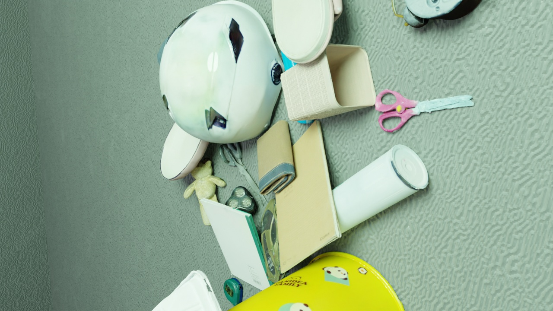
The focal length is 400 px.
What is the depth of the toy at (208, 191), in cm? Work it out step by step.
Edge pixels: (209, 160), (205, 225)
Physical size across the line of sight ~ 14.9 cm
Size in pixels = sqrt((209 - 205)**2 + (225 - 160)**2) = 65 px
Depth = focal length * physical size / size in pixels = 400 * 14.9 / 65 = 91.7 cm
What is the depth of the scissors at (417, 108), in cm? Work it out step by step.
Edge pixels: (380, 126), (471, 96)
Physical size across the line of sight ~ 12.8 cm
Size in pixels = sqrt((471 - 380)**2 + (126 - 96)**2) = 96 px
Depth = focal length * physical size / size in pixels = 400 * 12.8 / 96 = 53.3 cm
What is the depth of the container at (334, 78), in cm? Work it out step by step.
Edge pixels: (282, 92), (371, 71)
Physical size across the line of sight ~ 13.7 cm
Size in pixels = sqrt((371 - 282)**2 + (92 - 71)**2) = 91 px
Depth = focal length * physical size / size in pixels = 400 * 13.7 / 91 = 60.2 cm
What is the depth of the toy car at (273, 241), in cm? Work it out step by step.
Edge pixels: (265, 206), (277, 281)
Physical size across the line of sight ~ 14.2 cm
Size in pixels = sqrt((277 - 265)**2 + (281 - 206)**2) = 76 px
Depth = focal length * physical size / size in pixels = 400 * 14.2 / 76 = 74.7 cm
